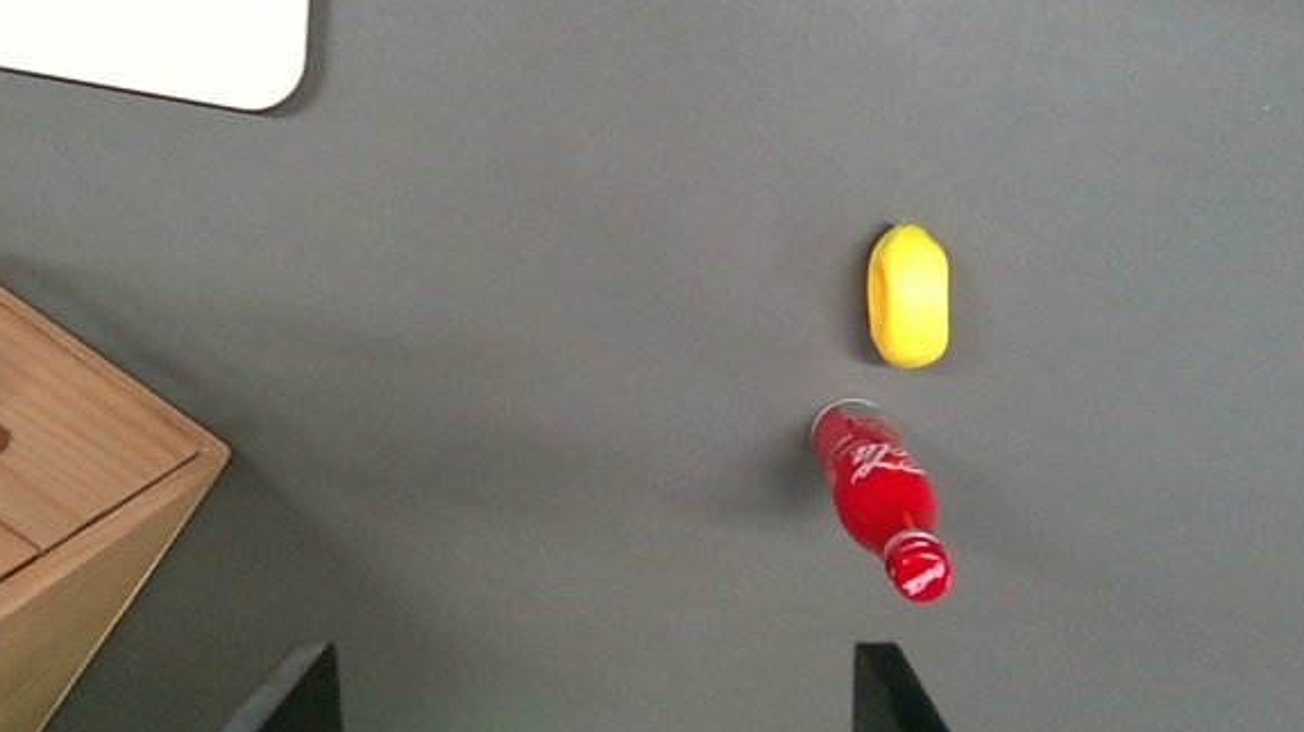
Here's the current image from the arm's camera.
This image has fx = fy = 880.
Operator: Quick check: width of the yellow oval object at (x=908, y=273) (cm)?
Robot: It measures about 4.6 cm.
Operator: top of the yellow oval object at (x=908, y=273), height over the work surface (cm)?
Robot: It reaches 5.0 cm.
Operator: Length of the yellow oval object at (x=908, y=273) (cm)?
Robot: My estimate is 8.4 cm.
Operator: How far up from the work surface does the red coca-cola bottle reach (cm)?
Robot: It's 18.5 cm tall.
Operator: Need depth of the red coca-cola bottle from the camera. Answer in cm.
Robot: Depth: 44.4 cm.
